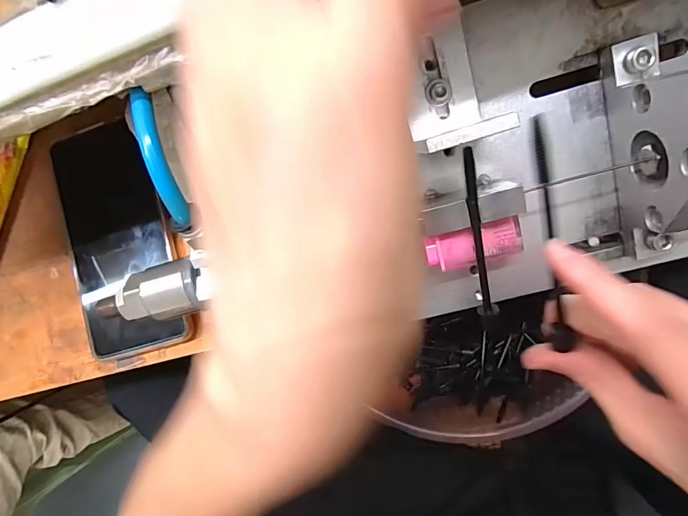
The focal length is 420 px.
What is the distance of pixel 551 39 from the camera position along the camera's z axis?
0.209 metres

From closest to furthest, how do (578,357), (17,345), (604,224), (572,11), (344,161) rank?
(344,161), (578,357), (572,11), (604,224), (17,345)

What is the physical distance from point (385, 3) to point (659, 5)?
20.9 centimetres

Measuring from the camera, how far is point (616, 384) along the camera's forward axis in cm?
17.1

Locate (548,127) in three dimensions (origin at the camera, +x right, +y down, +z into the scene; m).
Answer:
(0.107, -0.068, 0.220)

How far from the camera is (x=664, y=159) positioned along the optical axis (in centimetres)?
18.2

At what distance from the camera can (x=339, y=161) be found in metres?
0.074

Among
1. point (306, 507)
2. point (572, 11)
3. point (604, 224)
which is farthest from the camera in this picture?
point (306, 507)

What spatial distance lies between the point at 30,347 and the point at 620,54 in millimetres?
418

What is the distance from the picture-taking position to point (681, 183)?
17.5 centimetres

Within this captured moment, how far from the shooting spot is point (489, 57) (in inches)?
8.32

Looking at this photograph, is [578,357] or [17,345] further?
[17,345]

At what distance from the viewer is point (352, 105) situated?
0.073m

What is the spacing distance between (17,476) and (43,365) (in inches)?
19.61

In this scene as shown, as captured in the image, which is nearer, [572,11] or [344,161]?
[344,161]

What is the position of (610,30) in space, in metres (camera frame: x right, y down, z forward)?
(0.131, -0.111, 0.206)

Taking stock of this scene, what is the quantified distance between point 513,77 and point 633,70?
0.170 ft

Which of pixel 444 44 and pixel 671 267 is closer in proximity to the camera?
pixel 444 44

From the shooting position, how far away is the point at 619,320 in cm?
14.8

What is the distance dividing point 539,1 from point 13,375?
0.420 m

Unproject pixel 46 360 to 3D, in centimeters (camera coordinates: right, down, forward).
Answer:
(-22.1, 7.6, 31.2)

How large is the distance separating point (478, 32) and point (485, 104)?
0.111ft

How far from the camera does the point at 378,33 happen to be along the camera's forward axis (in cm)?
7.4
